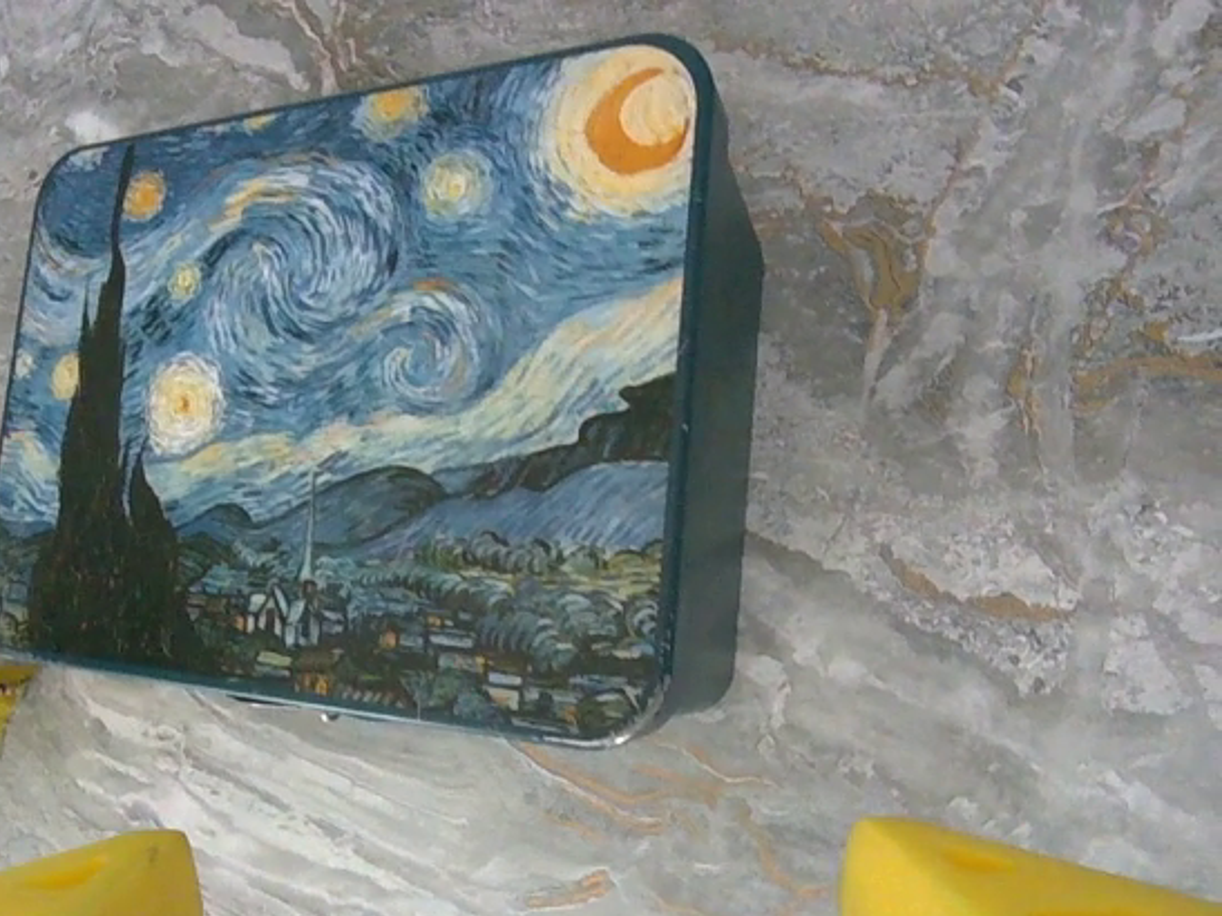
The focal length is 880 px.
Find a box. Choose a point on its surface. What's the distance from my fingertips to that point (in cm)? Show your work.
Where the fingertips would meet: at (520, 867), depth ≈ 9.3 cm
Box: at (374, 392), depth ≈ 17.2 cm
Ahead = object depth − fingertip depth = 17.2 − 9.3 = 7.9 cm
Right of the fingertips ≈ -2.8 cm
Down from the fingertips ≈ -6.4 cm
Straight-line distance = √(ahead² + right² + down²) = √(7.9² + (-2.8)² + (-6.4)²) = 10.5 cm
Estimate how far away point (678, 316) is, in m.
0.148
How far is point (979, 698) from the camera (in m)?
0.189
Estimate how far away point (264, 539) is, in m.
0.179
